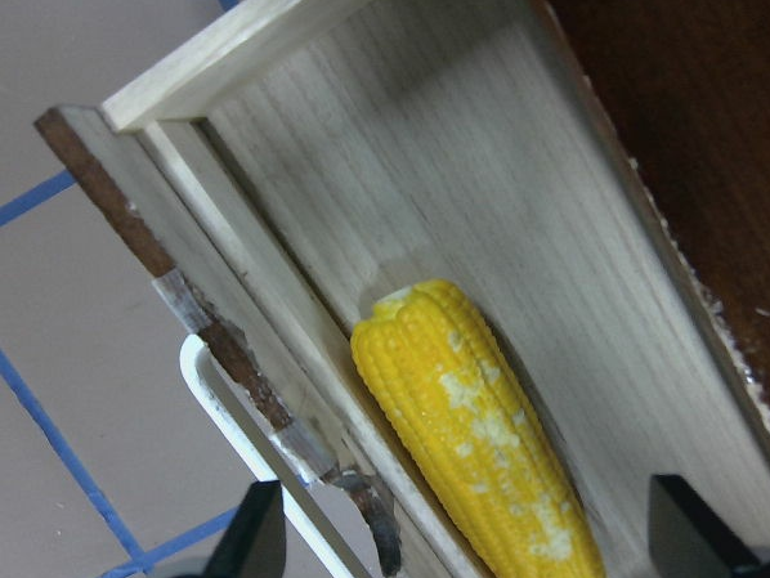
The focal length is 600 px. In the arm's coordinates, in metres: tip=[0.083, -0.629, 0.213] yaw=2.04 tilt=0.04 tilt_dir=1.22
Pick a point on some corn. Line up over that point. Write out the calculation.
Corn: at (433, 367)
Going straight down, the gripper lands at: (448, 420)
Offset right in the image ≈ -0.005 m
Offset up in the image ≈ 0.019 m
Image right, in the arm's axes = (cos(yaw), sin(yaw)) = (cos(2.04), sin(2.04)) = (-0.452, 0.892)
Image up, in the arm's axes = (-sin(yaw), cos(yaw)) = (-0.892, -0.452)
Move = offset right × image right + offset up × image up = -0.005 × (-0.452, 0.892) + 0.019 × (-0.892, -0.452) = (-0.015, -0.013) m
New position = tip + move = (0.083, -0.629) + (-0.015, -0.013) = (0.068, -0.642) m
Length of the move = √((-0.015)² + (-0.013)²) = 0.01985 m
Lined up already (within 0.02 m)? 0.01985 < 0.02, so yes
